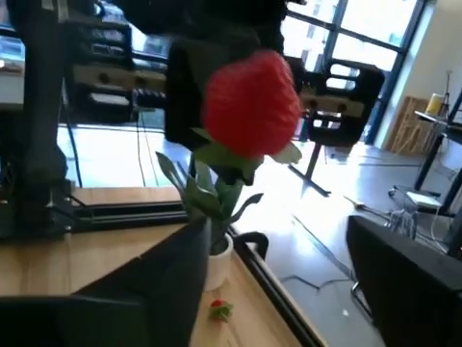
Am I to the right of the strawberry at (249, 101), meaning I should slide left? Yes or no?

yes

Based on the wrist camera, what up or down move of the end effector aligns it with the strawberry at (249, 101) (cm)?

up 4.4

